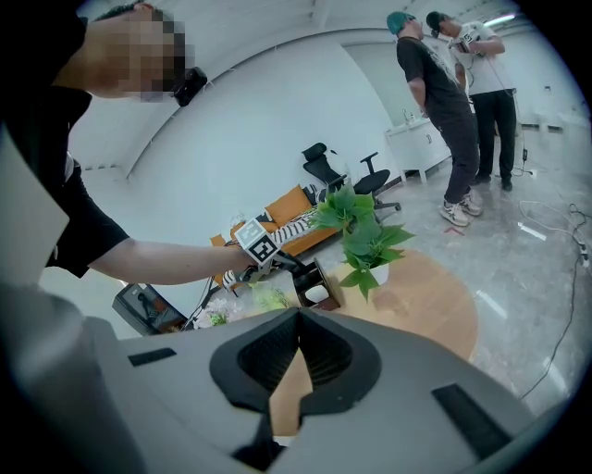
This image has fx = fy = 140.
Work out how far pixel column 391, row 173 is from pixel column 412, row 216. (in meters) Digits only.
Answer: 1.058
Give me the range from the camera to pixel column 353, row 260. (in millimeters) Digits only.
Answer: 335
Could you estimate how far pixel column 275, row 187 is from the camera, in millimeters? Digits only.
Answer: 1815
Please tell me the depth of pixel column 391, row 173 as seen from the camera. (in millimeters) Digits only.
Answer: 1831
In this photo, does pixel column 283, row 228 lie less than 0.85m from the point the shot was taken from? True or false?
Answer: false
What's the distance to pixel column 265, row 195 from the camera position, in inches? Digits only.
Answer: 72.7
